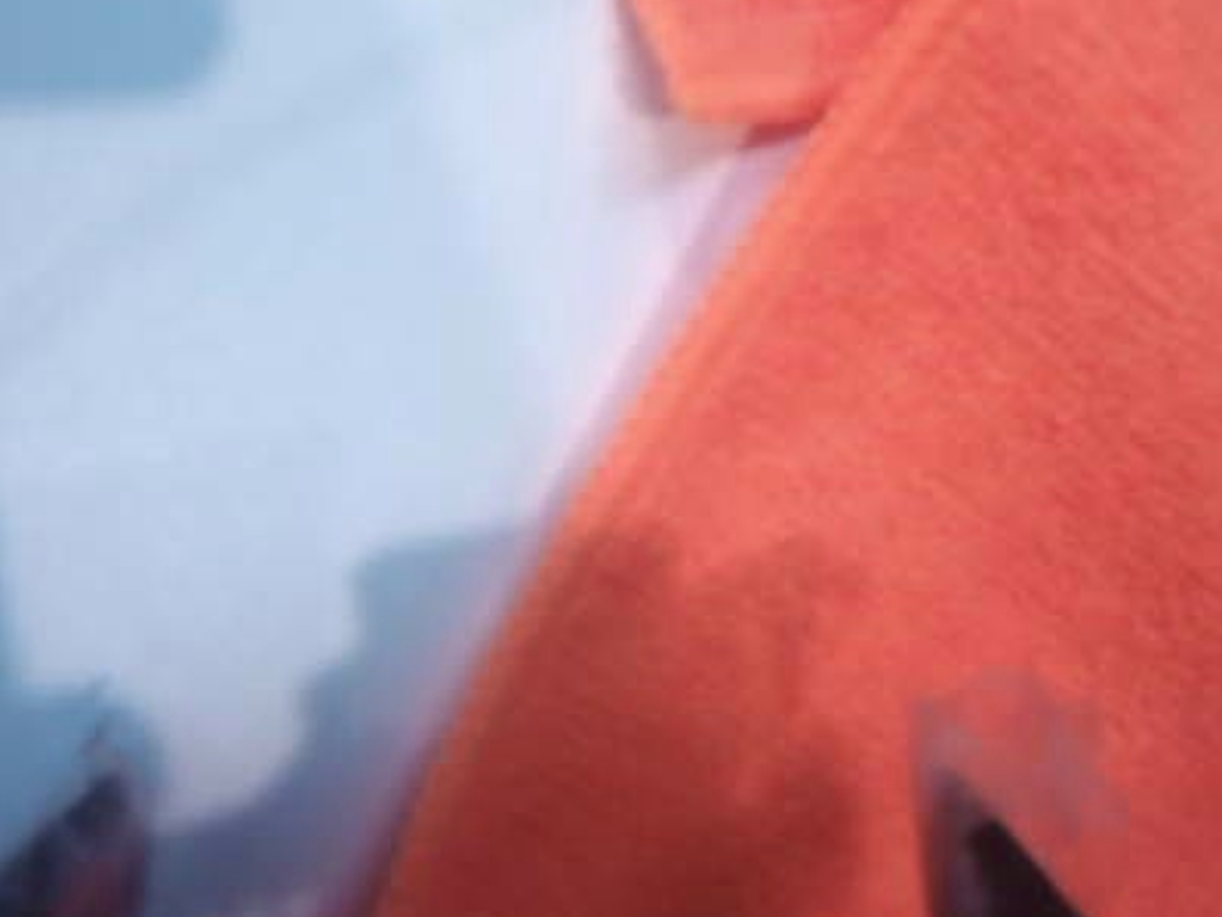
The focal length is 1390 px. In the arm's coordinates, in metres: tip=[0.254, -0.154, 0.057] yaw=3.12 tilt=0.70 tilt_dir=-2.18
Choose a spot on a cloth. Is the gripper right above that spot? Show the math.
Cloth: pixel (1140, 410)
Going straight down, the gripper lands at: (441, 753)
Error right in the picture: about 0.065 m
Error up in the picture: about 0.028 m
Picture right, in the arm's axes = (cos(yaw), sin(yaw)) = (cos(3.12), sin(3.12)) = (-1.000, 0.022)
Picture up, in the arm's axes = (-sin(yaw), cos(yaw)) = (-0.022, -1.000)
Move = error right * picture right + error up * picture up = 0.065 * (-1.000, 0.022) + 0.028 * (-0.022, -1.000) = (-0.066, -0.027) m
New position = tip + move = (0.254, -0.154) + (-0.066, -0.027) = (0.188, -0.181) m
Distance to move = sqrt((-0.066)^2 + (-0.027)^2) = 0.071 m
Lined up (within 0.02 m)? 0.071 >= 0.02, so no
